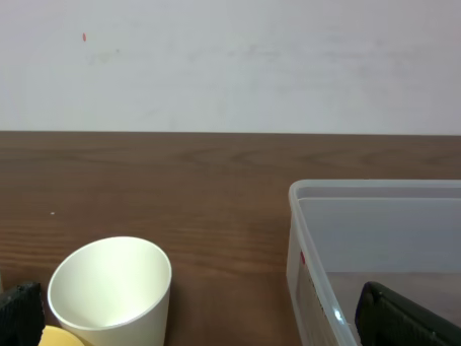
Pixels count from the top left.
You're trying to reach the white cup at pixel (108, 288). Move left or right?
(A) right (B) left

(B) left

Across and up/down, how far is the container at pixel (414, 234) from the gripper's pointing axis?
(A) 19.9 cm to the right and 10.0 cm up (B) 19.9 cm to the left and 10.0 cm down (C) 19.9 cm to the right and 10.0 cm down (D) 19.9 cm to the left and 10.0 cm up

(C) 19.9 cm to the right and 10.0 cm down

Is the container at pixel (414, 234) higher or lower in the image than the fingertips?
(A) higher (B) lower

(A) higher

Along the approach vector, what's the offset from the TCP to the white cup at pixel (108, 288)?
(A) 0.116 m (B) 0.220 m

(A) 0.116 m

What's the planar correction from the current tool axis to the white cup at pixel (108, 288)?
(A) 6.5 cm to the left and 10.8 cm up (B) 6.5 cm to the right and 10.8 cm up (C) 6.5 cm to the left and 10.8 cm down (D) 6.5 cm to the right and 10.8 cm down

(C) 6.5 cm to the left and 10.8 cm down

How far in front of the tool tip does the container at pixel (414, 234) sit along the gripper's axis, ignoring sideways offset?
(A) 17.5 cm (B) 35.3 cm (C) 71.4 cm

(A) 17.5 cm

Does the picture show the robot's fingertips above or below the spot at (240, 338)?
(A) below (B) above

(B) above

